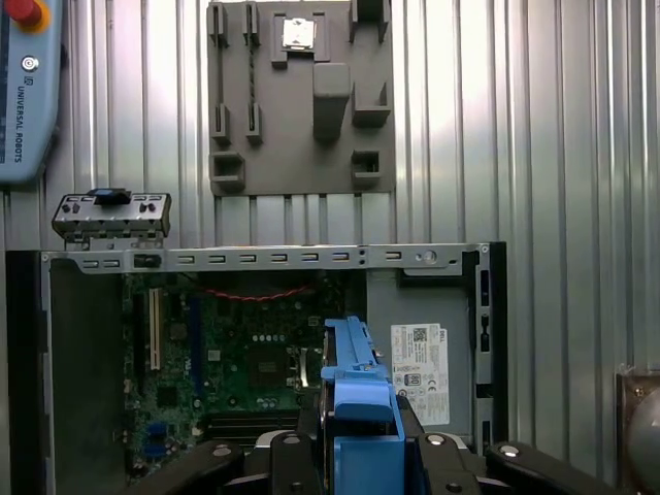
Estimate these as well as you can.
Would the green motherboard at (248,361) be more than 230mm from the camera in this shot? Yes.
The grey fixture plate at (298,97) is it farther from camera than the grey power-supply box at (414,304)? Yes.
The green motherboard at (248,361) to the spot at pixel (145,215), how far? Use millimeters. Approx. 198mm.
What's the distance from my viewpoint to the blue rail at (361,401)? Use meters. Approx. 0.119m.
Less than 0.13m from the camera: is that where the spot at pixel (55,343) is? No.
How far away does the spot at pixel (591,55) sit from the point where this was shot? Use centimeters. Approx. 46.9cm.
